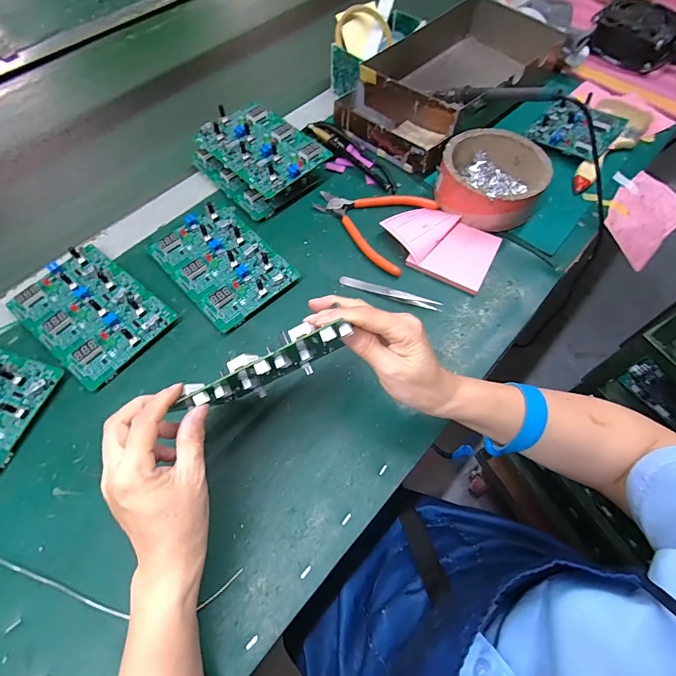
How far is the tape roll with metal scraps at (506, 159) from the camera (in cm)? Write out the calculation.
Edge pixels: (437, 180), (551, 180)
Physical size across the view ≈ 13.9 cm
Size in pixels = 551 − 437 = 114 px
Focal length ≈ 390 px
Distance = focal length × physical size / size in pixels = 390 × 13.9 / 114 = 47.6 cm
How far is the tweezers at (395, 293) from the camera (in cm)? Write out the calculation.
Edge pixels: (339, 280), (440, 307)
Physical size across the view ≈ 11.5 cm
Size in pixels = √((440 − 339)² + (307 − 280)²) = 105 px
Distance = focal length × physical size / size in pixels = 390 × 11.5 / 105 = 42.7 cm
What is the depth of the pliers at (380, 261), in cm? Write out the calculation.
Edge pixels: (314, 206), (439, 208)
Physical size across the view ≈ 15.3 cm
Size in pixels = √((439 − 314)² + (208 − 206)²) = 125 px
Distance = focal length × physical size / size in pixels = 390 × 15.3 / 125 = 47.7 cm
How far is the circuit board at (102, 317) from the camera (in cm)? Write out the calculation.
Edge pixels: (47, 266), (137, 356)
Physical size across the view ≈ 13.0 cm
Size in pixels = √((137 − 47)² + (356 − 266)²) = 127 px
Distance = focal length × physical size / size in pixels = 390 × 13.0 / 127 = 39.9 cm
